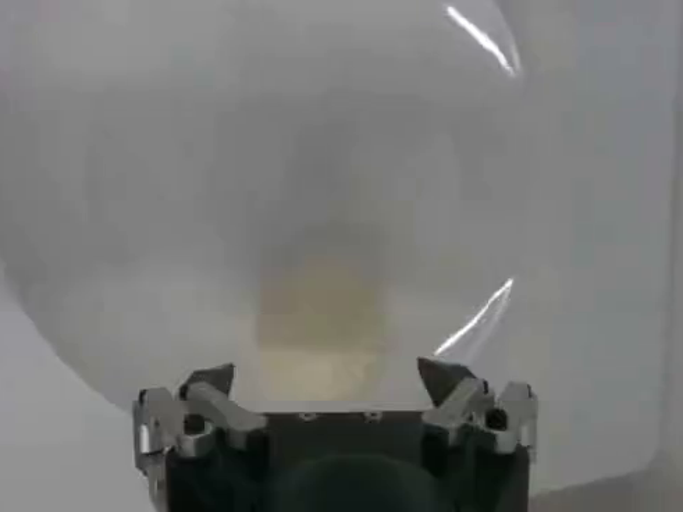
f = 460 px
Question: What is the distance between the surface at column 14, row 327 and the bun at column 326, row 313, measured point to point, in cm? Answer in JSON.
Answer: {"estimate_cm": 17.3}

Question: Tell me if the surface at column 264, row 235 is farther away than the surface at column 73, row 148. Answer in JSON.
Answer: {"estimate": true}

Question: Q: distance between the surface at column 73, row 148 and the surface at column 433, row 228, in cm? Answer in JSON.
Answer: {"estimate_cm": 21.4}

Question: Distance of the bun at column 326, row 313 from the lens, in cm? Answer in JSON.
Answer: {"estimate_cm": 27.8}

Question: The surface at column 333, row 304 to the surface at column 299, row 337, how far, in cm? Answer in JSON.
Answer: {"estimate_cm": 2.9}

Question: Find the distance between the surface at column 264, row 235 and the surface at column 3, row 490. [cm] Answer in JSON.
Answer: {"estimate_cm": 20.2}

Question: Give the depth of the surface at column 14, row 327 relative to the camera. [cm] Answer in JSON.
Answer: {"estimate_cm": 22.8}

